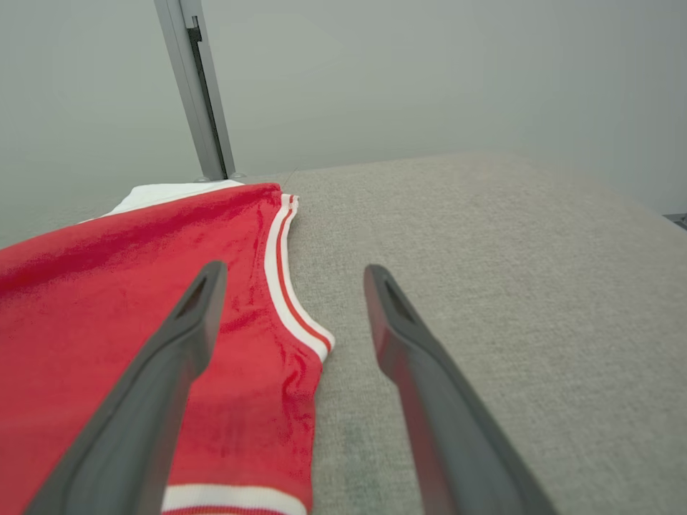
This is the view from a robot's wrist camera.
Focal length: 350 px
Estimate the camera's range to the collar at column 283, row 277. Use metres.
0.207 metres from the camera.
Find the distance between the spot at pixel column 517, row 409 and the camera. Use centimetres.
Its depth is about 15.6 centimetres.
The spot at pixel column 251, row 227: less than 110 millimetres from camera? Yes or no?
No
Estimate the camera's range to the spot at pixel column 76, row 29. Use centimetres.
About 46.1 centimetres from the camera.
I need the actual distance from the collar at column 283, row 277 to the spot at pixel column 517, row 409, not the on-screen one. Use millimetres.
It's about 131 millimetres.
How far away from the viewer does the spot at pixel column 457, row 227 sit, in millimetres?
268 millimetres, roughly.
